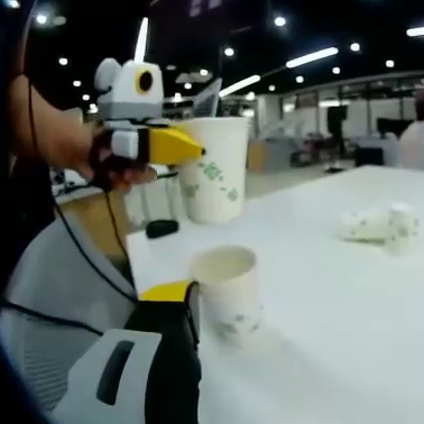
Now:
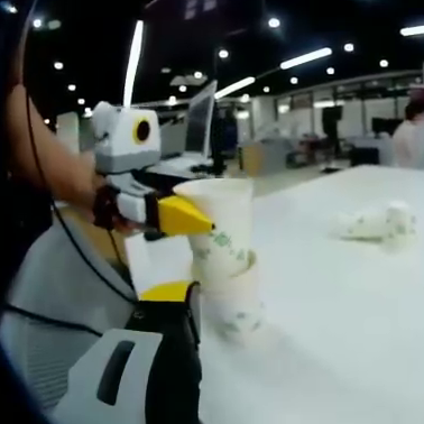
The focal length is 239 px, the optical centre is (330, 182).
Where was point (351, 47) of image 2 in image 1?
[357, 47]
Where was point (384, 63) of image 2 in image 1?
[390, 63]
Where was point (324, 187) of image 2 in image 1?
[328, 187]
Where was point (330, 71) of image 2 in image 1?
[336, 70]
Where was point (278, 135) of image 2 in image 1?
[283, 134]
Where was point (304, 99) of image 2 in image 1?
[309, 98]
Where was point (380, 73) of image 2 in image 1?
[386, 73]
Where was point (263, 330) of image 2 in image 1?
[261, 332]
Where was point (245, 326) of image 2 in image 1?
[243, 328]
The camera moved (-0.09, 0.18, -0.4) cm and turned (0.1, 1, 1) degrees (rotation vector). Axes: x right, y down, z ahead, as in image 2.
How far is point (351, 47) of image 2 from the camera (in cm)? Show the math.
In image 1: (357, 47)
Lens distortion: too large to triangulate
Estimated depth ≈ 397.4 cm
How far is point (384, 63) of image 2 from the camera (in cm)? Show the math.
In image 1: (390, 63)
Lens distortion: too large to triangulate
Estimated depth ≈ 494.5 cm
